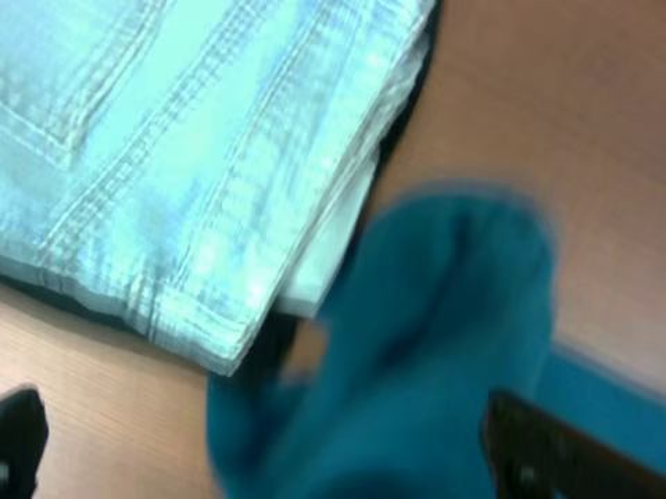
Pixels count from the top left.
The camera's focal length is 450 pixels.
Looking at the gripper, is the blue fabric near 437,311 off to its left or its right?
A. left
B. right
B. right
How far must you still advance to be level with the blue fabric near 437,311?
A. 9.2 centimetres
B. 3.4 centimetres
C. 15.2 centimetres
D. 5.6 centimetres
C. 15.2 centimetres
